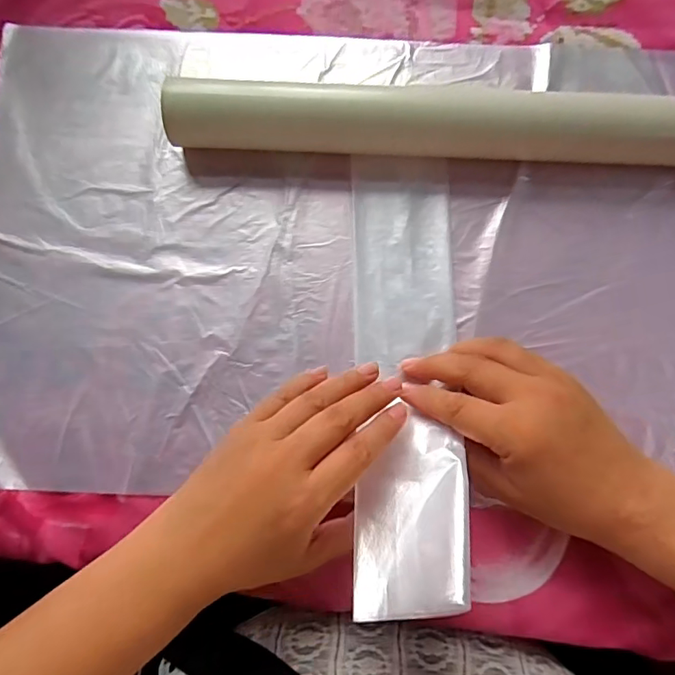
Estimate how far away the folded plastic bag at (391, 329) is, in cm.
27.8
